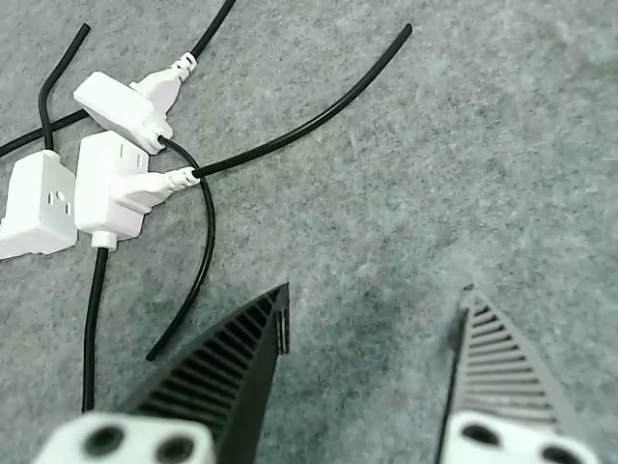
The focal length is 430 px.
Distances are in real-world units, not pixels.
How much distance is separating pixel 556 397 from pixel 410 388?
7.0 cm

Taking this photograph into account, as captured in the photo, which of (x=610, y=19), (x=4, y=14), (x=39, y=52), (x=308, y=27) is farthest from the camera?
(x=4, y=14)

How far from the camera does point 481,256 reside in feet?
0.512

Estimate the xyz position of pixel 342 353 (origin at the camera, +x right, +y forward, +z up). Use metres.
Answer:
(0.012, 0.159, -0.044)

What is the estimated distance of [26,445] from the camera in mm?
193

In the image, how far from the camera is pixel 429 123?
0.605ft

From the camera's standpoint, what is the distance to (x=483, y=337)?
10.0 centimetres

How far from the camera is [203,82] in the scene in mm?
244

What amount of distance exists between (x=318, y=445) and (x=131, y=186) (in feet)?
0.445

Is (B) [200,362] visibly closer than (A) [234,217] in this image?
Yes

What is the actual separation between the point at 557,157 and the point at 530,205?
21 millimetres

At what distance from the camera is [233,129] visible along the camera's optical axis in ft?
0.727

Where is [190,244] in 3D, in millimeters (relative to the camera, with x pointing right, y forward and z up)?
(-55, 204, -5)

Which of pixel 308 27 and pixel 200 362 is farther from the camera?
pixel 308 27

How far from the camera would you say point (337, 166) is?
19.2 cm

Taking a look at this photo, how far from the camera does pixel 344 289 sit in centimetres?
16.9

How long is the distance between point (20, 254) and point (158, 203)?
0.081 m
